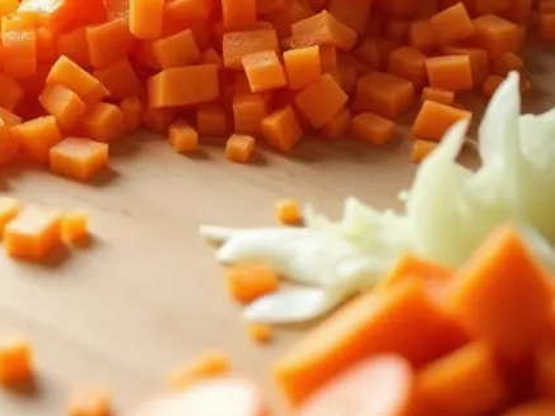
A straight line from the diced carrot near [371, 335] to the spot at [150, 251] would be 98 millimeters long.
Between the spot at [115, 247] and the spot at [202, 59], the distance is 83 millimeters.
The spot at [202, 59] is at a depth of 804 millimeters.
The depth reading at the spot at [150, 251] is 740 millimeters.
